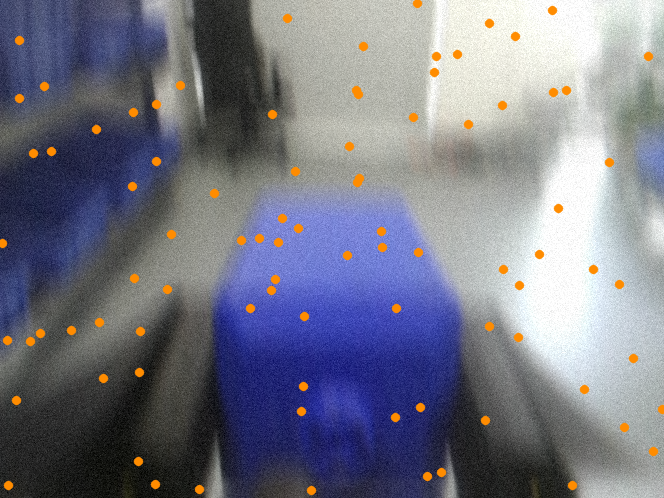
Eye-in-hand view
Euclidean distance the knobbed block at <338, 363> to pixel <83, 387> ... 3.9 centimetres
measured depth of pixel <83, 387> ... 7.8 centimetres
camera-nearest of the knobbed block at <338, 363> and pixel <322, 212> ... the knobbed block at <338, 363>
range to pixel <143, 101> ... 277.4 centimetres
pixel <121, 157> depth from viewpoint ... 221.9 centimetres
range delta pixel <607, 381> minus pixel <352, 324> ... 146.5 centimetres
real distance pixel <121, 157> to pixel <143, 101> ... 67.4 centimetres
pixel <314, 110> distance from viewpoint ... 355.8 centimetres
